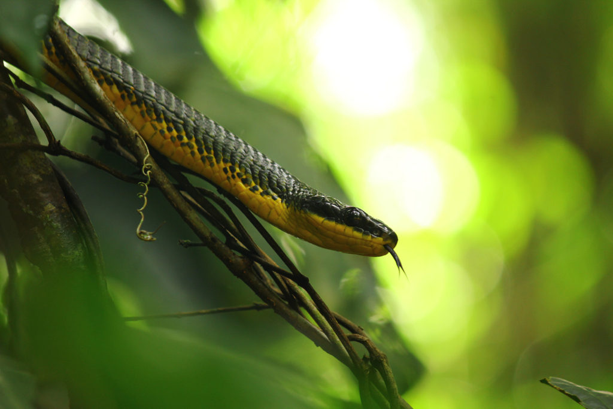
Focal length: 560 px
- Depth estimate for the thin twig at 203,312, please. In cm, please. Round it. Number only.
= 28
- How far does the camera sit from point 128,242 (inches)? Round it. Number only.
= 13
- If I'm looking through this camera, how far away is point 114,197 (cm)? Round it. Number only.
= 34
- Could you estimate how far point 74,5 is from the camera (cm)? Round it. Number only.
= 39
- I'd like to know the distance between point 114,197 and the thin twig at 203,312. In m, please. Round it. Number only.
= 0.11
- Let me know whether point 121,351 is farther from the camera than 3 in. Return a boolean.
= True
